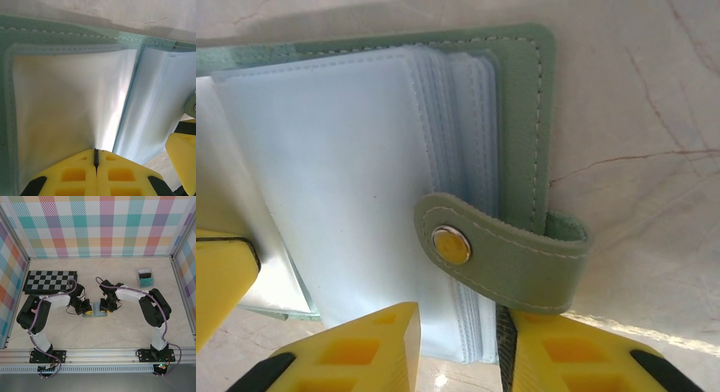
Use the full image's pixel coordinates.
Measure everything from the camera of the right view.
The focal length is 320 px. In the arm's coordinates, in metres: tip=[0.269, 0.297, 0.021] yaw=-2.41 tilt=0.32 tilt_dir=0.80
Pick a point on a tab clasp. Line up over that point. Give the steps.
Tab clasp: at (507, 253)
Spot straight below the gripper: (462, 312)
Offset right in the picture: about 0.014 m
Offset up in the picture: about 0.032 m
Picture right, in the arm's axes = (cos(yaw), sin(yaw)) = (cos(-2.41), sin(-2.41)) = (-0.744, -0.668)
Picture up, in the arm's axes = (-sin(yaw), cos(yaw)) = (0.668, -0.744)
Move = offset right * picture right + offset up * picture up = 0.014 * (-0.744, -0.668) + 0.032 * (0.668, -0.744) = (0.011, -0.033) m
Target = tip + move = (0.269, 0.297) + (0.011, -0.033) = (0.280, 0.264) m
Length of the move = sqrt(0.011^2 + (-0.033)^2) = 0.035 m
Lined up before the move (within 0.02 m)? 0.035 >= 0.02, so no
